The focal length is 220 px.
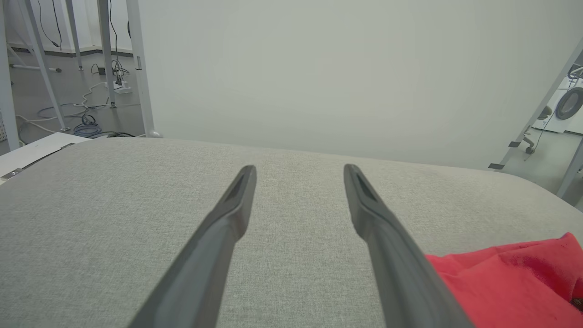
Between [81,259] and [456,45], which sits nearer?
[81,259]

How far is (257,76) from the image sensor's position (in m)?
0.60

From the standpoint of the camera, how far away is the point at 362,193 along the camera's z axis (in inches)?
3.38

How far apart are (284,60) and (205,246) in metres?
0.58

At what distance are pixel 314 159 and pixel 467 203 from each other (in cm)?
27.3

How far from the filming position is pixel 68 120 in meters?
1.14

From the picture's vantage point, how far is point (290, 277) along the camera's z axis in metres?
0.21

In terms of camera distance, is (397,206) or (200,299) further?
(397,206)

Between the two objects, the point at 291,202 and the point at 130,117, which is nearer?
the point at 291,202

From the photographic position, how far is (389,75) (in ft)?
1.98

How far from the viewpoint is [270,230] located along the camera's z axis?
25.8 centimetres

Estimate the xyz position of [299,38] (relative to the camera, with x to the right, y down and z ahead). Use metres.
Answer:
(0.022, -0.293, 0.551)

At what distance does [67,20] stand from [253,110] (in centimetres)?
254.4

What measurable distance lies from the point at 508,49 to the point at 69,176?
994 millimetres

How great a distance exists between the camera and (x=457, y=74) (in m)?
0.61

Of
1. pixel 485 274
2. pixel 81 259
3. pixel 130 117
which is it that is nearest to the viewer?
pixel 81 259

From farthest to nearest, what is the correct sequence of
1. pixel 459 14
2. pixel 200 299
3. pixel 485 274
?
pixel 459 14
pixel 485 274
pixel 200 299

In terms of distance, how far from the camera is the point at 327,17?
1.731 feet

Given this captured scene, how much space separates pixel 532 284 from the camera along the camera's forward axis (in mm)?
224

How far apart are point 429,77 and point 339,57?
10.37 inches

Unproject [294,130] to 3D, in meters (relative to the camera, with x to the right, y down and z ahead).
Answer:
(0.011, -0.078, 0.684)

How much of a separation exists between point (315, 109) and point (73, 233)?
22.29 inches

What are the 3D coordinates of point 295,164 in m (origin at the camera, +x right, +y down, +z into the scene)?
(0.008, 0.015, 0.401)
